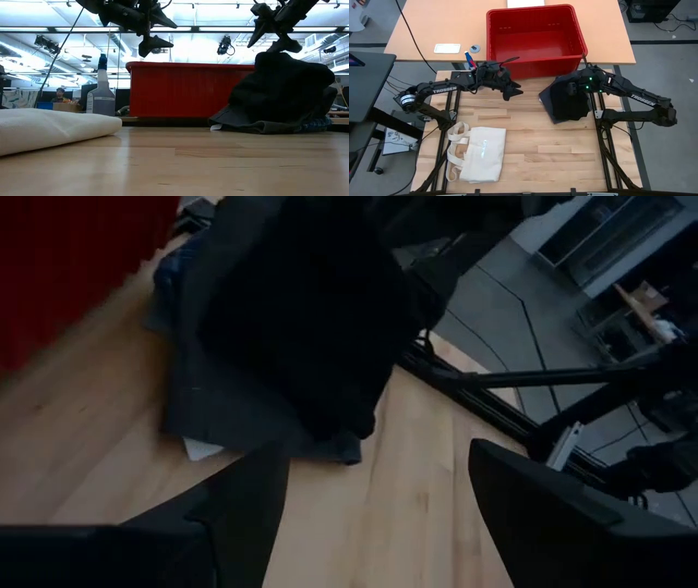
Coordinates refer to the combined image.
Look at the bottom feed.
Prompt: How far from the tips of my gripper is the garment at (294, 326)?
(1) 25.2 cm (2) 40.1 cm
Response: 1

